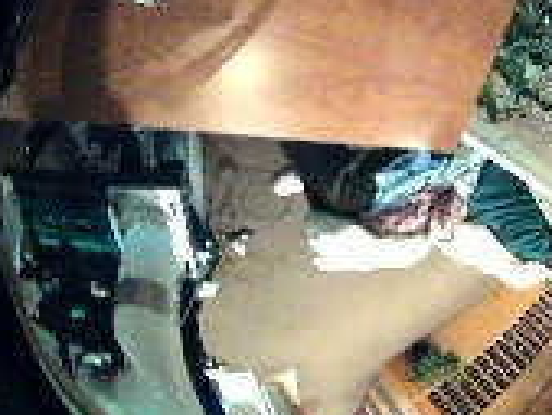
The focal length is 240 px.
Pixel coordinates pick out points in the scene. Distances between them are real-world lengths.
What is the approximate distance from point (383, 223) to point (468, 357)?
4587 millimetres

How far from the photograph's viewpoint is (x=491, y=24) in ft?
0.695

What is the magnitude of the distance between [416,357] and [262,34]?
476.5 centimetres

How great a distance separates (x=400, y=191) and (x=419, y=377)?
168.58 inches

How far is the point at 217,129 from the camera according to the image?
310 millimetres

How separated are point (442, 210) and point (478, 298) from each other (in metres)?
4.701

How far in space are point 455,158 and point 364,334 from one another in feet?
8.857

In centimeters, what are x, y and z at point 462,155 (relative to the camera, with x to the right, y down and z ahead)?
(52.0, -14.1, 55.9)

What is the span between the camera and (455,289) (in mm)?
2837

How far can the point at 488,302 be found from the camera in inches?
141.07

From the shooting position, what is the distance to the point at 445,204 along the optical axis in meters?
0.570

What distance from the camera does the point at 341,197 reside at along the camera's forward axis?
633mm

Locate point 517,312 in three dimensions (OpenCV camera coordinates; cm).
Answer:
(421.9, 249.3, 315.7)

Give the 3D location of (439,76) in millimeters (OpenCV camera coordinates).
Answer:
(225, -198, 278)

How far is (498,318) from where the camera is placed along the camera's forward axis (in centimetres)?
330.1

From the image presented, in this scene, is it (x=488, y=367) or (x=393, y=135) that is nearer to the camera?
(x=393, y=135)

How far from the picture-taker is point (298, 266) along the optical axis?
1683 mm

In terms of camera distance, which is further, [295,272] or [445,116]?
[295,272]

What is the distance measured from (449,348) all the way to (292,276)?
3.748m

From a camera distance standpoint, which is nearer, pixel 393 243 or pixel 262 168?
pixel 393 243

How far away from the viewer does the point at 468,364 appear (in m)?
3.156

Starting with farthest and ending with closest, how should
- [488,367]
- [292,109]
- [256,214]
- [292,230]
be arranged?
[488,367] → [292,230] → [256,214] → [292,109]

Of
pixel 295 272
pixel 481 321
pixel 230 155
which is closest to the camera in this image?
pixel 230 155
